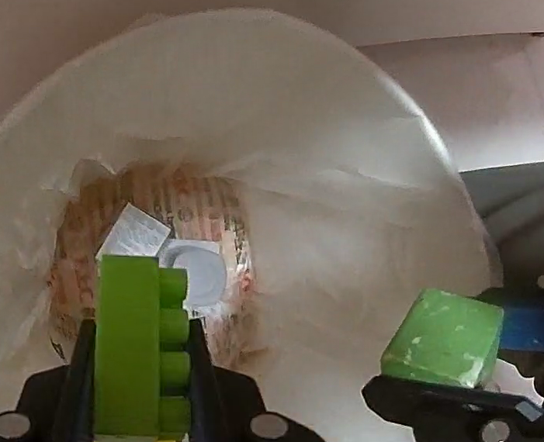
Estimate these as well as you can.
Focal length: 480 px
### Straight-line distance, pixel (12, 237) to pixel (332, 114) in cm? Just the number.
16.2

### What is the distance between the camera and pixel (527, 74) in cm? Just the number.
68.1

### Range to pixel (342, 233) in cm? Just the number.
30.2

### What's the depth of pixel (332, 114) in this frame in cm? Just the number.
22.2

### Is pixel (12, 237) further away from the camera than pixel (215, 405)? (yes/no)
yes

### Is pixel (383, 202) set back farther from the camera than pixel (221, 349)? (yes/no)
no

